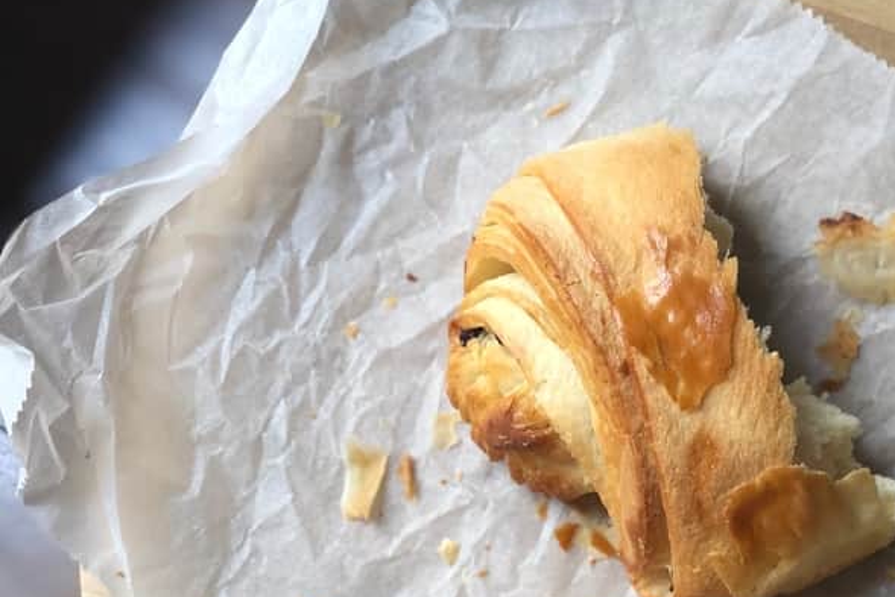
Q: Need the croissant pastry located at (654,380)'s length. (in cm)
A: 8.9 centimeters
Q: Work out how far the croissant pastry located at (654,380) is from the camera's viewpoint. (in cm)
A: 35.4 centimeters
